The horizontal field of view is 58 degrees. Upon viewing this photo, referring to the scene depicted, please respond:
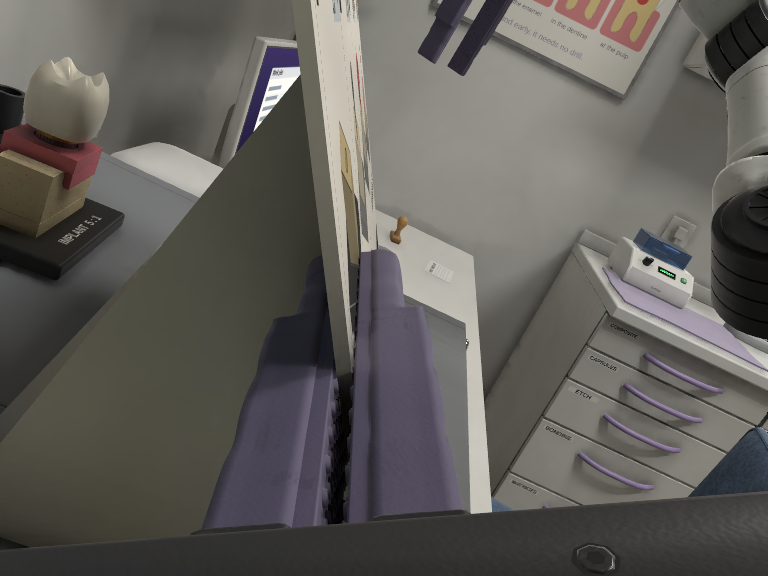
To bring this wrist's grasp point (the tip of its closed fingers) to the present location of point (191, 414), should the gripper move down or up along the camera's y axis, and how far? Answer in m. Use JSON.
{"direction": "down", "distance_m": 0.043}

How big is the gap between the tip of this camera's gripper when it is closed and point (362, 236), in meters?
0.04

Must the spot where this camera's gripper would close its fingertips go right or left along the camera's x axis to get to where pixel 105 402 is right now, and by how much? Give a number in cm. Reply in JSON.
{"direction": "left", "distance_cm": 8.5}

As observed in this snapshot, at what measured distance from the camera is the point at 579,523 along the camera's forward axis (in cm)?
7.4

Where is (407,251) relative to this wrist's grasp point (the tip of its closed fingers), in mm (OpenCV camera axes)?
(75, -105, 1759)

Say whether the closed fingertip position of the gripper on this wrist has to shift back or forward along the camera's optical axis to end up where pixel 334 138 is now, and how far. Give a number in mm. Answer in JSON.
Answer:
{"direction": "back", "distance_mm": 67}

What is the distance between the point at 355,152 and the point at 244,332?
0.07 meters

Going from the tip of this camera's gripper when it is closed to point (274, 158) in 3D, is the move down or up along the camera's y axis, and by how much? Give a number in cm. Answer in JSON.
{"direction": "up", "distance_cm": 3.9}

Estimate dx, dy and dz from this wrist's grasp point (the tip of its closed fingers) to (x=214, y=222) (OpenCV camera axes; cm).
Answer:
(-4.3, -2.0, 0.1)

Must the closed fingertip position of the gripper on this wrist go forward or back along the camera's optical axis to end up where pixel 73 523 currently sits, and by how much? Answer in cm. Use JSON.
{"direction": "forward", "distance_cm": 4.1}

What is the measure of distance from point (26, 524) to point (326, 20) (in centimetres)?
21.1

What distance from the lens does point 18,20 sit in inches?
32.43

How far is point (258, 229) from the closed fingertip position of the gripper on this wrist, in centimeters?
3.5

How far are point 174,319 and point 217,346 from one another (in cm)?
1.6

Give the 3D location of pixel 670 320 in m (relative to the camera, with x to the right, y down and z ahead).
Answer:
(0.729, 0.083, 1.749)

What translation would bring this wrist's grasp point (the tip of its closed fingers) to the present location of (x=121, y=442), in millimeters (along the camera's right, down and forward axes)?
(-82, 53, 29)

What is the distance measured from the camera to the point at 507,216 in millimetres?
2258

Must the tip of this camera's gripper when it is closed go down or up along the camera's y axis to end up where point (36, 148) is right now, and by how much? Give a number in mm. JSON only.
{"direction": "up", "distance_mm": 101}

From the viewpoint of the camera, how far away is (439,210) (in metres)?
2.27

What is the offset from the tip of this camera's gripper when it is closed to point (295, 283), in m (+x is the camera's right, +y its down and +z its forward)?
(-0.020, -0.002, 0.009)
